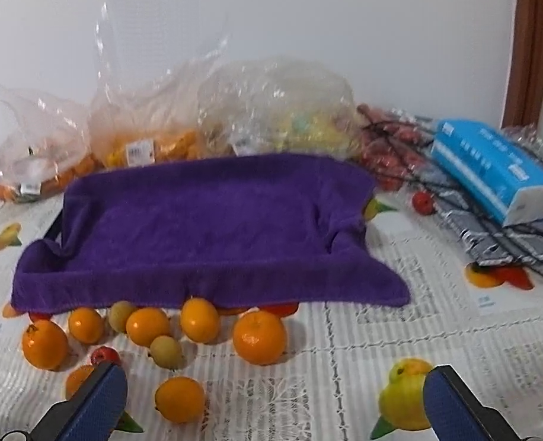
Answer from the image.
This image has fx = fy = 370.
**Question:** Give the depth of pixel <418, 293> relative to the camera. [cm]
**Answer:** Maybe 30.3 cm.

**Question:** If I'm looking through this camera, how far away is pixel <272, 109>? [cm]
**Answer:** Somewhere near 43.4 cm.

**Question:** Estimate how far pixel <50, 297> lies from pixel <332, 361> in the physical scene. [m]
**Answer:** Roughly 0.268 m in a straight line.

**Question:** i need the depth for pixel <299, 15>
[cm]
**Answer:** 51.4 cm from the camera.

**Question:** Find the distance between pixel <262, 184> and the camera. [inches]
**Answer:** 18.0 in.

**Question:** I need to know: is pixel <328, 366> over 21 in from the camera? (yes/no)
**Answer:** no

